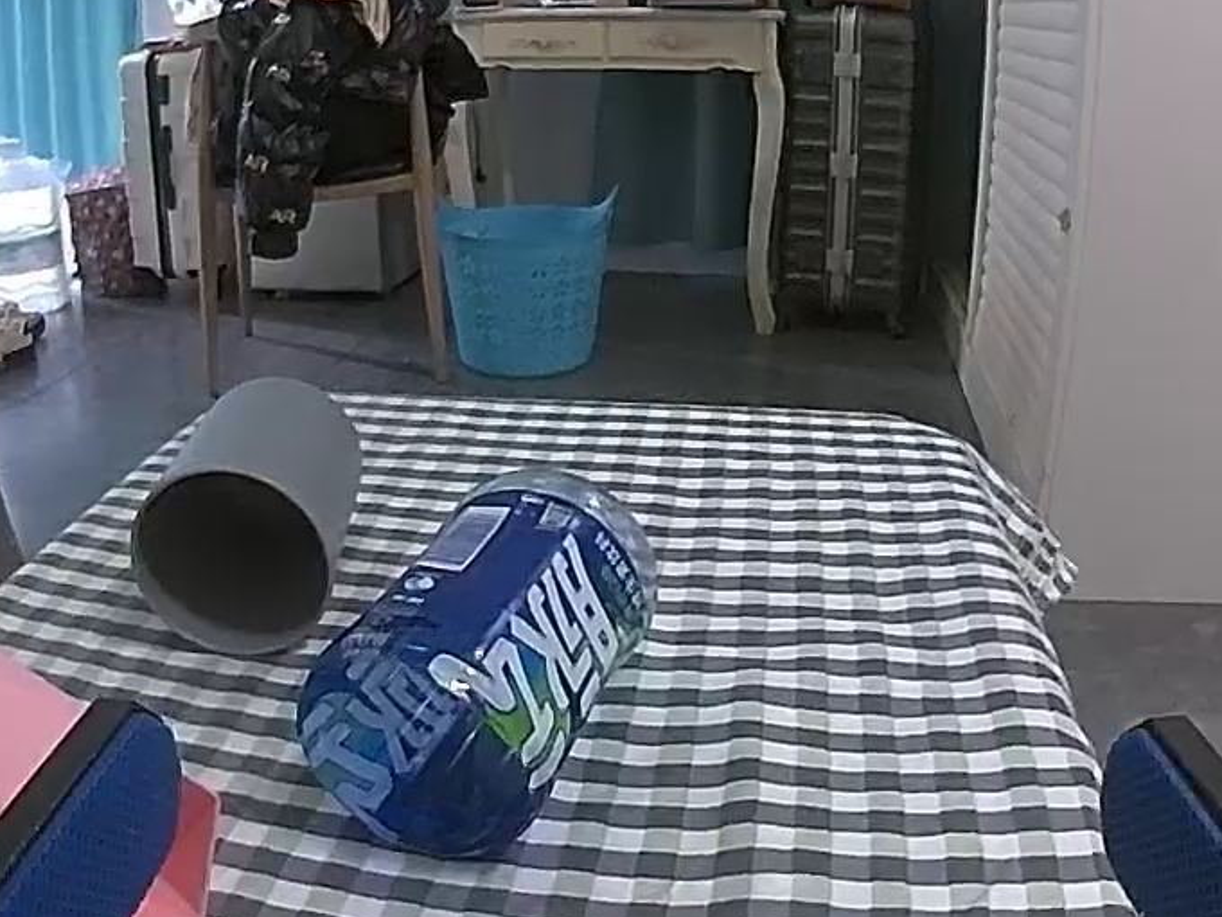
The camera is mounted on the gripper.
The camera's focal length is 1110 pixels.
1. width of the blue snack bag at (442, 714)? Give it in centimeters. Leave out the unit.
6.1
2. How do the grey cup at (243, 529) and the blue snack bag at (442, 714) compare, which is closer to the camera?
blue snack bag
